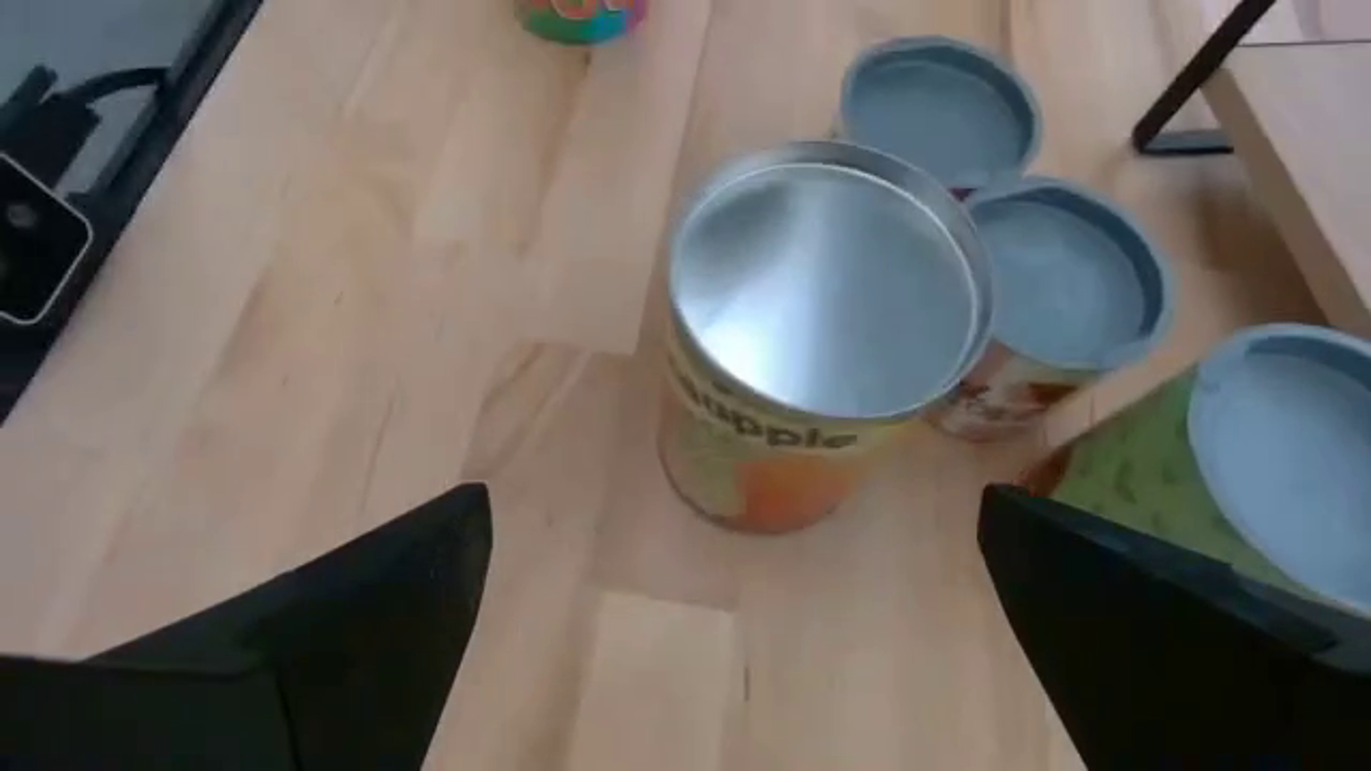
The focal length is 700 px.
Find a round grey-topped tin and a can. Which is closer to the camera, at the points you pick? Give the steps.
Round grey-topped tin: at (939, 106), depth ≈ 22.8 cm
Can: at (830, 270), depth ≈ 14.4 cm
Depths: 14.4 < 22.8
Closer: can
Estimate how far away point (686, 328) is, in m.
0.137
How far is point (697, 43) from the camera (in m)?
0.307
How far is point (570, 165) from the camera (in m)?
0.275
